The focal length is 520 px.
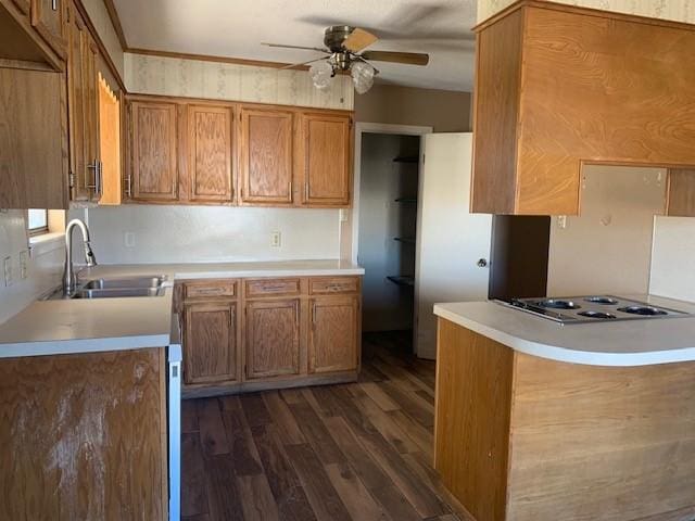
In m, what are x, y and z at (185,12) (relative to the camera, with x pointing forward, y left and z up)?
(2.81, 0.88, 1.35)

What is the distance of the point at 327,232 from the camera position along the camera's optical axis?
439cm

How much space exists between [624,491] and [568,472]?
0.30m

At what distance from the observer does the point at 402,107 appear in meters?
4.70

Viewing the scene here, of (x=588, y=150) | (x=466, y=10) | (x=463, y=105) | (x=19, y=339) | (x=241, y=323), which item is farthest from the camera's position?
(x=463, y=105)

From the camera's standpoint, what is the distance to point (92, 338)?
1731 mm

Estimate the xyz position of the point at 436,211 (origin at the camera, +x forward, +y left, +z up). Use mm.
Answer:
(4406, -756, 422)

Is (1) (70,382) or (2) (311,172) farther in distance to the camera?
(2) (311,172)

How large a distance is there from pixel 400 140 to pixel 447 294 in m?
1.96

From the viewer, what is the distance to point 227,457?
277 centimetres

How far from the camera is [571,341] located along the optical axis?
5.86 feet

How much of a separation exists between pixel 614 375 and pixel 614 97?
1.10m

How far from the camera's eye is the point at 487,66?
2168mm

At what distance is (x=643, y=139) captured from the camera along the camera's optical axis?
2113 mm

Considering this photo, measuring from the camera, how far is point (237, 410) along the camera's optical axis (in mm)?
3402

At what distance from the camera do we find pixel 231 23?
2971 millimetres

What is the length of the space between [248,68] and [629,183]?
267 centimetres

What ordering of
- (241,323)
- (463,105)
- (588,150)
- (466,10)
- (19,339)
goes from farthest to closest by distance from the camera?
1. (463,105)
2. (241,323)
3. (466,10)
4. (588,150)
5. (19,339)

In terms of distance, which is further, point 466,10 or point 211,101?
point 211,101

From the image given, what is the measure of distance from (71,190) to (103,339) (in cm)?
56

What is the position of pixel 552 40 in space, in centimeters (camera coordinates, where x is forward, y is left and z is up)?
(195, -78, 83)

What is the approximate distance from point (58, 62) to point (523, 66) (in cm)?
160

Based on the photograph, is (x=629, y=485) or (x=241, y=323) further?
(x=241, y=323)
